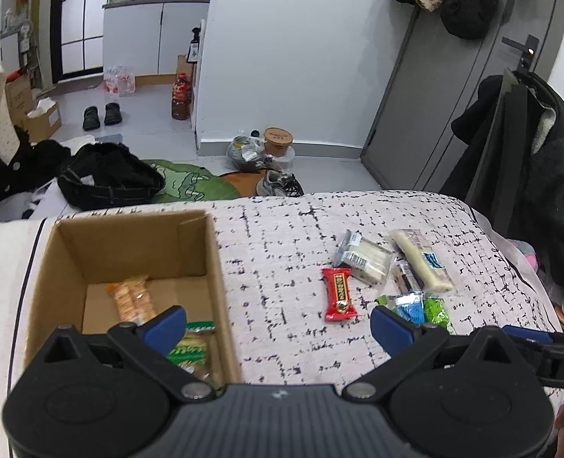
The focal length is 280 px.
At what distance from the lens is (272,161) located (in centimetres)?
127.4

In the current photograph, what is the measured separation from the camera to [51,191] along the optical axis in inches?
29.36

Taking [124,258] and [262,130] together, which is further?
[262,130]

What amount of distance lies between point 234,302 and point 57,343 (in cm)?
24.0

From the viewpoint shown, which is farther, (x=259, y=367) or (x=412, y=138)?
(x=412, y=138)

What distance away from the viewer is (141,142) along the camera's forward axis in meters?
1.326

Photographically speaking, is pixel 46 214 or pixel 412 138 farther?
pixel 412 138

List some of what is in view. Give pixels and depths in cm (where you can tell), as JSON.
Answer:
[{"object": "cardboard box", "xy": [214, 276], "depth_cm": 21.3}, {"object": "blue-and-green pouch", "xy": [419, 308], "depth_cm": 30.0}, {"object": "patterned bedspread", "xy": [282, 246], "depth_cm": 37.2}, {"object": "red bar", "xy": [339, 294], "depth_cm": 30.9}, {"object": "clear square pack", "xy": [364, 257]}, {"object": "long white stick pack", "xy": [423, 259], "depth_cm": 34.3}]

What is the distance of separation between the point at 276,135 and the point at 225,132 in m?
0.269

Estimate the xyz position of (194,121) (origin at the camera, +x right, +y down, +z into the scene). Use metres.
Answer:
(-0.470, -0.584, 1.391)

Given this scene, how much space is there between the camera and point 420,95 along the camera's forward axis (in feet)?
3.668

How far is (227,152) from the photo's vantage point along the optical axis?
123.9cm

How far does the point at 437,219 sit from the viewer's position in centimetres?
46.6

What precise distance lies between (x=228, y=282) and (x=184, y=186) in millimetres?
907

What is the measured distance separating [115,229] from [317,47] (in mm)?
1253

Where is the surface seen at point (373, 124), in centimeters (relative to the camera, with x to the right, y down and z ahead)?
(52.0, -59.4, 147.0)

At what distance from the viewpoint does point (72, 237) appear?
0.708 feet

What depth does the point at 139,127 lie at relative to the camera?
1.426 m
